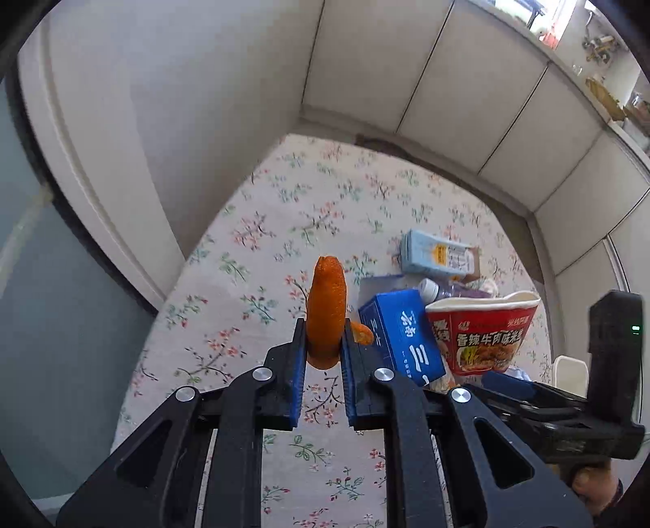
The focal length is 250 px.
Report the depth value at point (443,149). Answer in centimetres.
86.8 cm
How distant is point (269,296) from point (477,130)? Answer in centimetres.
97.5 cm
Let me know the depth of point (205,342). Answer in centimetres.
22.5 cm
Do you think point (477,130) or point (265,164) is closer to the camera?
Point (265,164)
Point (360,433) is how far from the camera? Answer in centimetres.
21.3 cm
